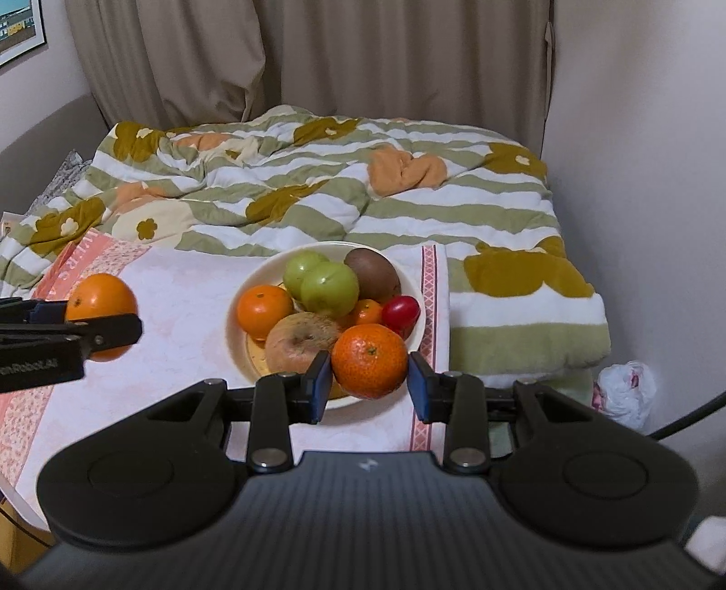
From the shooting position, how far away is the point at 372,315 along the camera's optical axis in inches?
12.46

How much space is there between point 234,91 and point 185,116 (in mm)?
279

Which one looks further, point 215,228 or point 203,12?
point 203,12

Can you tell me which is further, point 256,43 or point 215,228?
point 256,43

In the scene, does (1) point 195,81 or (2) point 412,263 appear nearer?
(2) point 412,263

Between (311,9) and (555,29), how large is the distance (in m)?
0.906

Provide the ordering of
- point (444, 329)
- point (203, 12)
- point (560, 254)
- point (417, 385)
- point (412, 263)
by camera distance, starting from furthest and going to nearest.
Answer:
point (203, 12) → point (560, 254) → point (412, 263) → point (444, 329) → point (417, 385)

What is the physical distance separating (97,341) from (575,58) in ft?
4.016

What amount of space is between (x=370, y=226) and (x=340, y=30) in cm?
90.2

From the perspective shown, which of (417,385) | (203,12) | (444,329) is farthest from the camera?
(203,12)

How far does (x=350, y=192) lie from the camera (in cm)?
79.2

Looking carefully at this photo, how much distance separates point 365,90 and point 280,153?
49.9cm

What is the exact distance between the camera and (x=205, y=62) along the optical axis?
109.6 centimetres

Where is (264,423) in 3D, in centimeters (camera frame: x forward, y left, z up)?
(7.1, 2.4, -3.4)

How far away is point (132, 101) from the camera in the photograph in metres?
1.216

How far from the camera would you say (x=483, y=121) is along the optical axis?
127.2 cm

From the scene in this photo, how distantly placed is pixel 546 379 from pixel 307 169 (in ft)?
2.620

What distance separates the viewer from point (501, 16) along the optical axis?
896 mm

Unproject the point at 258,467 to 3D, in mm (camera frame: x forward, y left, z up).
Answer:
(55, 21, -36)

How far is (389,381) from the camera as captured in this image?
130mm

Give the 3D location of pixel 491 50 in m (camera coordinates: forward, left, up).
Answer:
(1.026, -0.484, 0.887)

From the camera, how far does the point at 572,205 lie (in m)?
0.909

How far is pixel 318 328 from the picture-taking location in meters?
0.272
